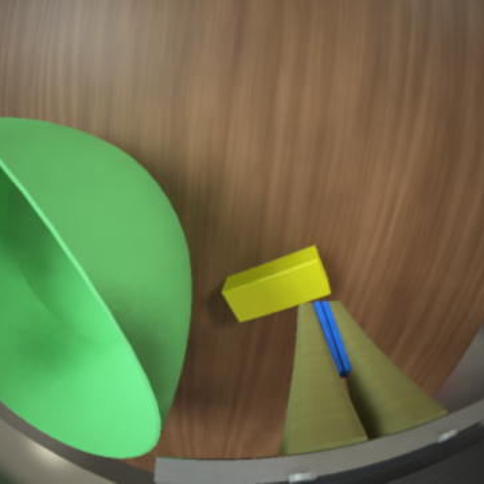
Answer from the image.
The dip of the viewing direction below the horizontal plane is 66 deg.
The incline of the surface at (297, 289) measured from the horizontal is 0 deg.
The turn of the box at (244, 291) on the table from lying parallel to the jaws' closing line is 27 deg.
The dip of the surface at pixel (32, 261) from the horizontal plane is 0 deg.
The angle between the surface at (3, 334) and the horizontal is 81 deg.
